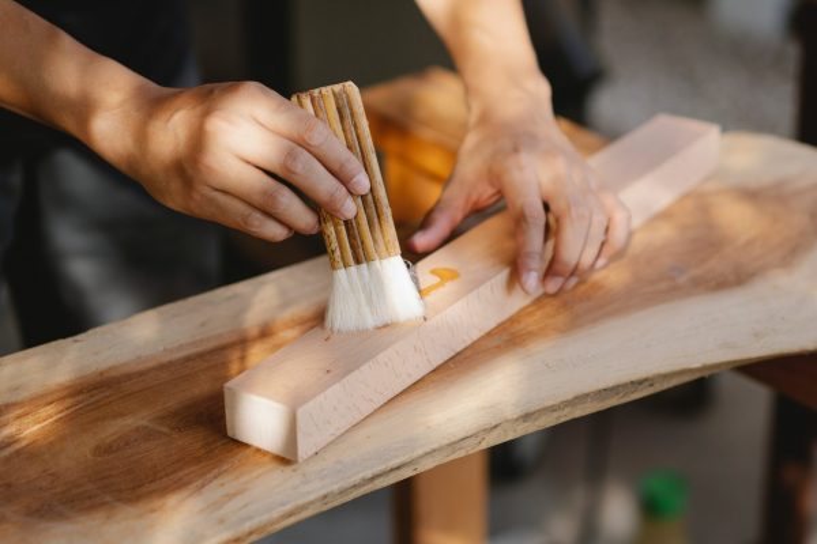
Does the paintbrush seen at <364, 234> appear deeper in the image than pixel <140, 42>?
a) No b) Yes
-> a
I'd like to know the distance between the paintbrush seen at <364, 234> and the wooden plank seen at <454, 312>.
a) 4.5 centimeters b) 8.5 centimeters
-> b
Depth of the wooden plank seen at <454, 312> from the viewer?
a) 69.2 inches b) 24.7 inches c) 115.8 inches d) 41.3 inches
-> d
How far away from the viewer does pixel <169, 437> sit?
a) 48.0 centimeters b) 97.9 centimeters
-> b
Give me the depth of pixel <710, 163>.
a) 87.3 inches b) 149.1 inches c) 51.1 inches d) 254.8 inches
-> c
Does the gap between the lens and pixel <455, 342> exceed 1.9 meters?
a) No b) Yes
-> a
